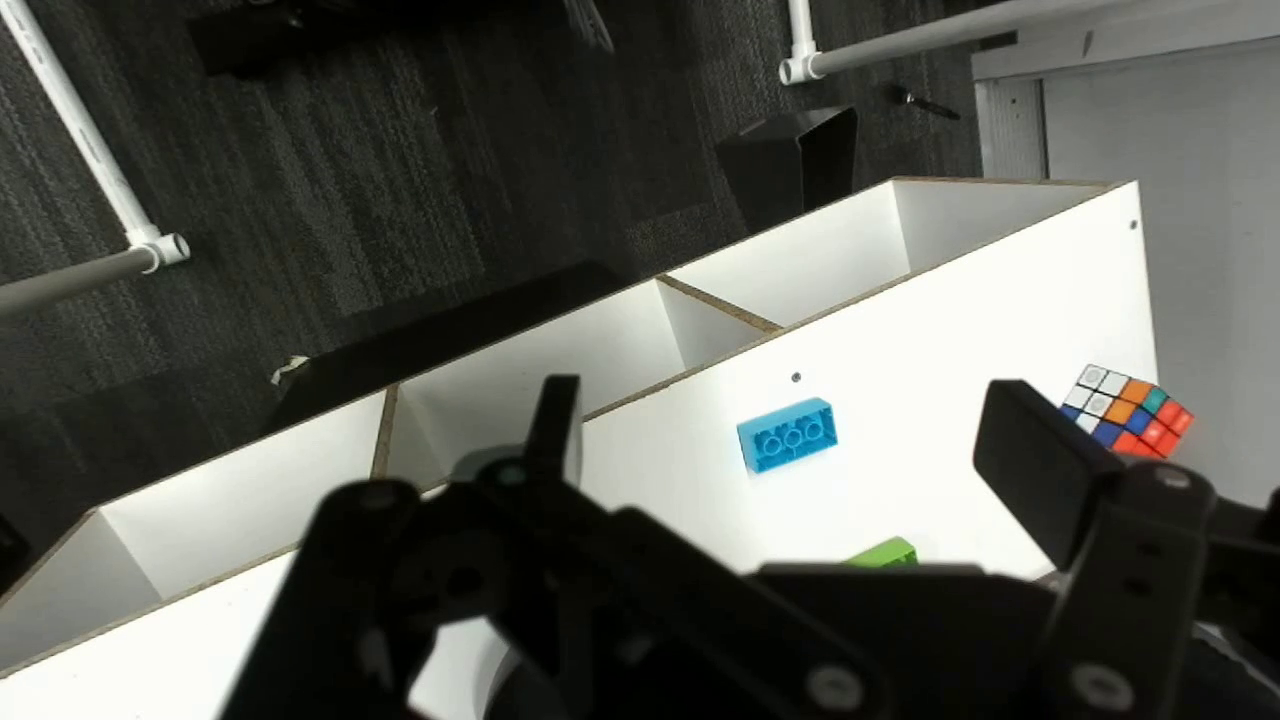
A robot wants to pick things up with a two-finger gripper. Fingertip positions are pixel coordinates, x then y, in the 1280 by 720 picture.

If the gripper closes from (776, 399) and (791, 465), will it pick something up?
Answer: Yes

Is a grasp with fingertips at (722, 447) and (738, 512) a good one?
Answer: No

